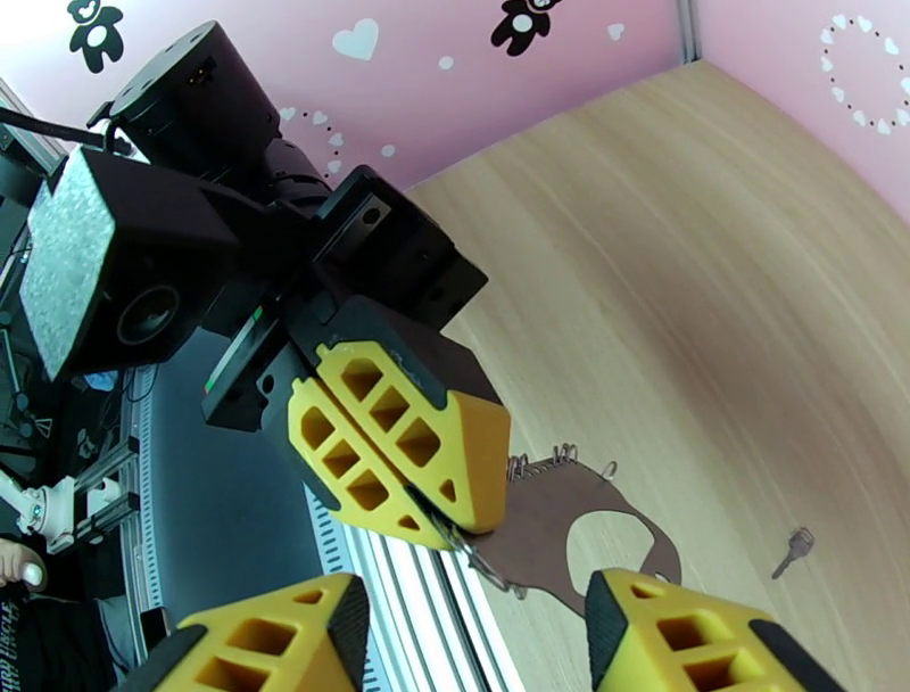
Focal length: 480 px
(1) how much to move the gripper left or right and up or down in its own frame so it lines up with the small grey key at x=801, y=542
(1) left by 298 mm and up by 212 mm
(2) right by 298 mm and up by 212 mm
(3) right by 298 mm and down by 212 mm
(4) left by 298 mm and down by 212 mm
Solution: 3
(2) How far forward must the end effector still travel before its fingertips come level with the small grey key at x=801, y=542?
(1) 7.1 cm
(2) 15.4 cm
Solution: 2
